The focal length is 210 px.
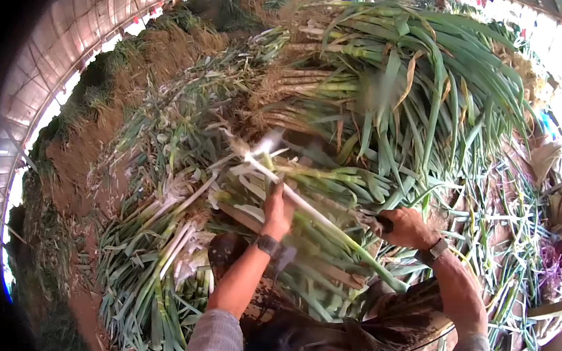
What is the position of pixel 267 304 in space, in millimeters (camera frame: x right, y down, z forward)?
(-42, 309, 430)

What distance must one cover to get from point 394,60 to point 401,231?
1.375 ft

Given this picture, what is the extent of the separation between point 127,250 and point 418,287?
45.99 inches

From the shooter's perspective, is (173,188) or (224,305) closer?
(224,305)

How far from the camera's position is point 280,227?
0.466 meters

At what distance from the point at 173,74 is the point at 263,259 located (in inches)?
90.76

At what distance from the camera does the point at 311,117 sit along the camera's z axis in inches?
28.59

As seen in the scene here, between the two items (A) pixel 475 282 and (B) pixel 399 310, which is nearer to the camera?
(A) pixel 475 282

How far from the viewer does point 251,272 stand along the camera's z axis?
398mm

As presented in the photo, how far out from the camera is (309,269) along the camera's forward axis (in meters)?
0.551

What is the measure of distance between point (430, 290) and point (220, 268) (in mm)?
492

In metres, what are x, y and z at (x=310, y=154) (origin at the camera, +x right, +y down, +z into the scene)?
(0.106, -0.076, 0.742)

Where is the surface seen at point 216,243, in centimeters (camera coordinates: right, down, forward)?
(-15.8, 16.0, 45.9)

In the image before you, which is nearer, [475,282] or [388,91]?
[475,282]

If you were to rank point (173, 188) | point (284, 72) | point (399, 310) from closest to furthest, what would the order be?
point (399, 310) < point (284, 72) < point (173, 188)

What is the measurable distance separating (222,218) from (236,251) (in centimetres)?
56.6

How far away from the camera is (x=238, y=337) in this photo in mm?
263

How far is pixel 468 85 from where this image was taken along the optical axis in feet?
1.263

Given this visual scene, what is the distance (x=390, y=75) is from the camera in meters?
0.424

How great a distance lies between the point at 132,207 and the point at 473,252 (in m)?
2.089

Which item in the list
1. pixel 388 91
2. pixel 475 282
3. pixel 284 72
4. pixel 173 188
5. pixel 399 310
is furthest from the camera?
pixel 173 188

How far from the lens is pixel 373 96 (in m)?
0.535

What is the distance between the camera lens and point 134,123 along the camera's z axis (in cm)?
163.8
